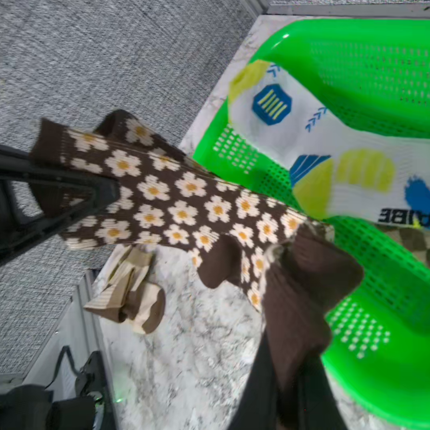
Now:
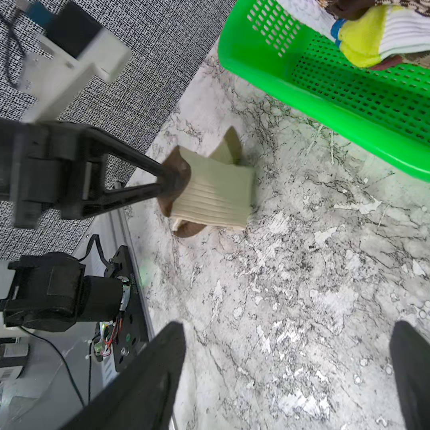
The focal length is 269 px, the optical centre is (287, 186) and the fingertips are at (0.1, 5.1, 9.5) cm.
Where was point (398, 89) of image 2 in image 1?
[348, 231]
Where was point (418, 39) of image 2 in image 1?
[358, 211]
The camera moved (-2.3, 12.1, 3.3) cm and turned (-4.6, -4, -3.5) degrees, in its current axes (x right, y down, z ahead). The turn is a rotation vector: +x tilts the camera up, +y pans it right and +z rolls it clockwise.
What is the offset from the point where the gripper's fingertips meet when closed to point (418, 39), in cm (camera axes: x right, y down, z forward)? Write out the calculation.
In image 1: (358, 211)
Lens distortion: small, but non-square pixels can throw off triangulation
Depth: about 22.2 cm
Right of the camera: about 10.9 cm
Down from the camera: about -11.3 cm
From the fingertips = (right, down, depth) - fingertips = (10.9, -11.3, 22.2) - (0.1, 5.1, 9.5) = (10.8, -16.4, 12.7) cm
Between the fingers? no
